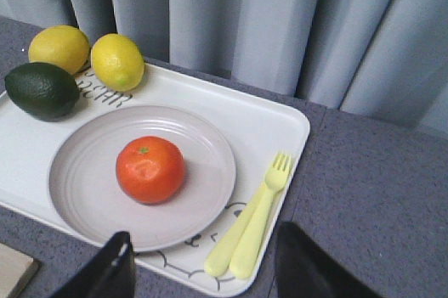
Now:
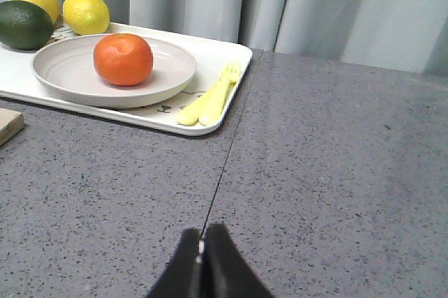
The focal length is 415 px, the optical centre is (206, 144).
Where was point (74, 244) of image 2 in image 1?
out of view
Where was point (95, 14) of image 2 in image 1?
[126, 73]
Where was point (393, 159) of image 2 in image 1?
out of view
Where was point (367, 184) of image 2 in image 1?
out of view
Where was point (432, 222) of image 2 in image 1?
out of view
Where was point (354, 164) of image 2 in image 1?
out of view
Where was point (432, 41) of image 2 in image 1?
out of view
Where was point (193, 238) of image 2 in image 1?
on the gripper
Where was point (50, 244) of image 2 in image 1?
out of view
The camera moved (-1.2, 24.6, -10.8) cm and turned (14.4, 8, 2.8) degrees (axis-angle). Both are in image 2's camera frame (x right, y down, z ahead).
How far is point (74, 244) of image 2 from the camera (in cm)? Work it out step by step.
Match in image 1: out of view, so can't triangulate
Estimated depth ≈ 29.9 cm
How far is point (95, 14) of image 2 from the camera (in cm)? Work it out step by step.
Match in image 1: (126, 73)
Lens distortion: small
With the camera's turn undone = (126, 73) rotated by (-14.4, -8, -2.8) degrees = (64, 183)
Parallax in y = 183 - 14 = 169 px
Pixels from centre = 183 - 144 = 39 px
Depth = (focal length × move down - pixels from centre × move ahead) / parallax = (415 × 24.6 - 39 × (-10.8)) / 169 = (10209 - (-421.2)) / 169 = 10630.2 / 169 = 62.9 cm
